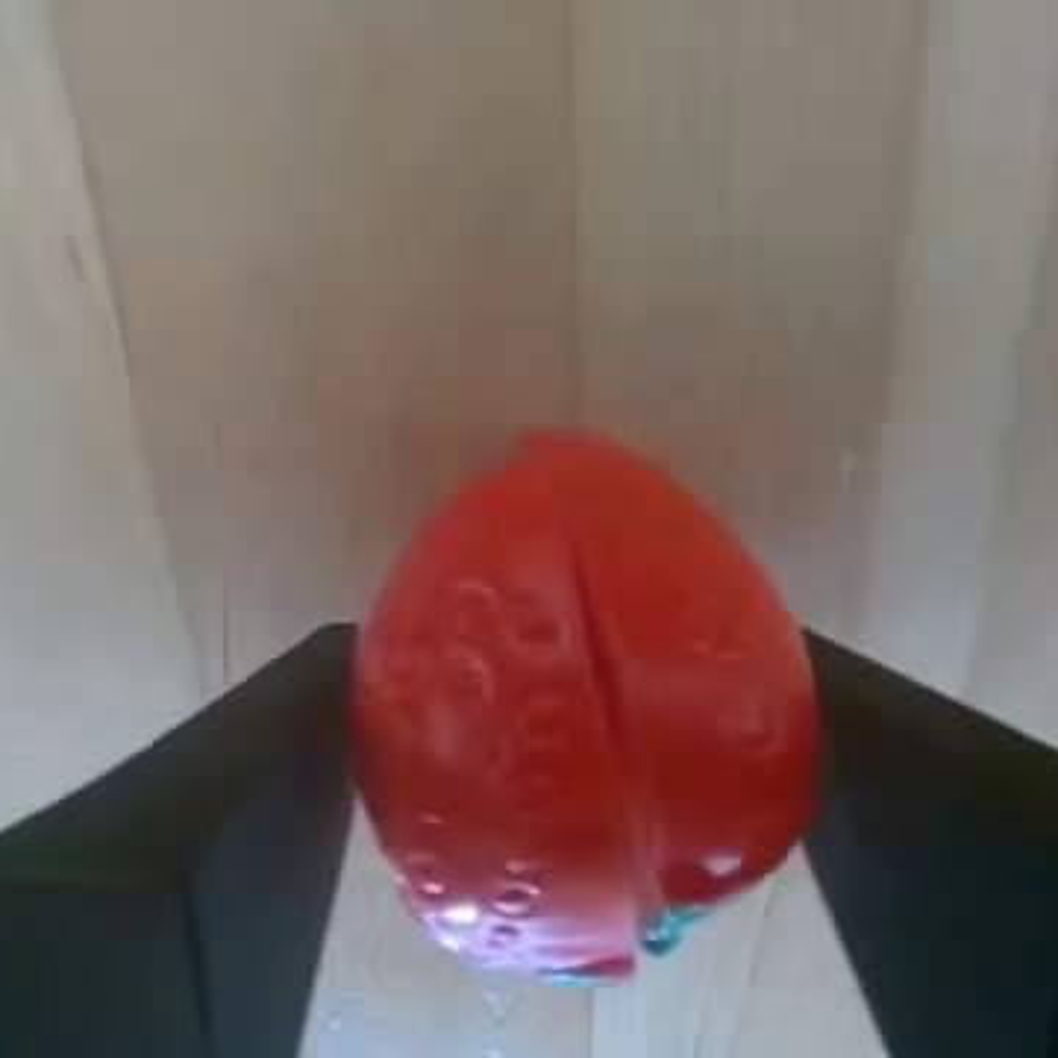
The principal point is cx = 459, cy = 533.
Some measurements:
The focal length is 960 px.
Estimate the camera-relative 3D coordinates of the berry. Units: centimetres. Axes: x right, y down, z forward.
(-0.6, 1.7, 7.9)
